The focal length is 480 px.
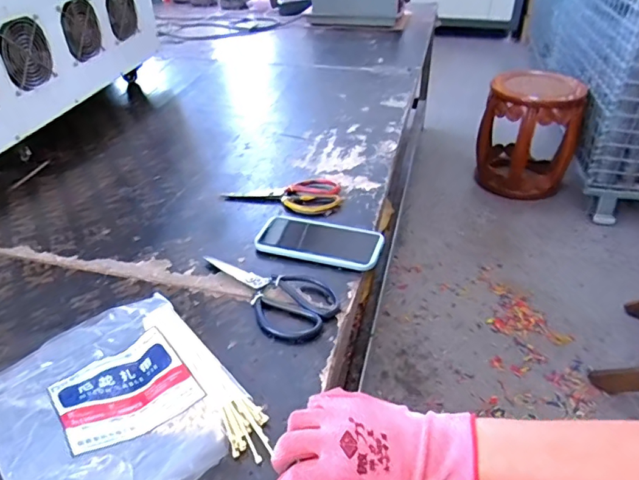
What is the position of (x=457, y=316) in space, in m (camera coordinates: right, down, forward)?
(0.370, 0.205, 1.292)

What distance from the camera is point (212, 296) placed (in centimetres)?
58.9

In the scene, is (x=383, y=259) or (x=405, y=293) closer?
(x=383, y=259)

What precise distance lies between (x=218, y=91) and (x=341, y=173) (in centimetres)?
60.6

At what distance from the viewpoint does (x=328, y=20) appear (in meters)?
1.607

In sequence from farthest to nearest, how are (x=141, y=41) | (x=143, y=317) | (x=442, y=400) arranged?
(x=141, y=41)
(x=442, y=400)
(x=143, y=317)

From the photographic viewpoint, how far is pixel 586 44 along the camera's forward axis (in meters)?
1.634

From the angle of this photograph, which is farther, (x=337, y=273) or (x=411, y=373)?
(x=411, y=373)

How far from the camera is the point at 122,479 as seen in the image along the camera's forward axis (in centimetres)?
36.9

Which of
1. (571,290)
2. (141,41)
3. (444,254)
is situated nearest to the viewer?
(141,41)

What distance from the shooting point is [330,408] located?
382 millimetres

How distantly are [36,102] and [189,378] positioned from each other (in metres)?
0.686

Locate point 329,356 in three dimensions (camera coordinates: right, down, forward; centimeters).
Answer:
(1.1, 12.3, 50.9)

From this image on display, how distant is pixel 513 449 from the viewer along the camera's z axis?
34.3 centimetres

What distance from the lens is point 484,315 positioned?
1290 millimetres

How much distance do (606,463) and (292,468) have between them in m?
0.218

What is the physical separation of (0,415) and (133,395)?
0.125m

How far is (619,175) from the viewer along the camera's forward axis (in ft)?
4.909

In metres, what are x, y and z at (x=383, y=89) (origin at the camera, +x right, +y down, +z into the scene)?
(0.151, -0.353, 1.130)

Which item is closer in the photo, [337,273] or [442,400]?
[337,273]

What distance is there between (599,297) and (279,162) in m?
0.992

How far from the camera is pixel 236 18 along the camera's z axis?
173.7 centimetres

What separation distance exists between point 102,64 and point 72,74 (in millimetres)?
101
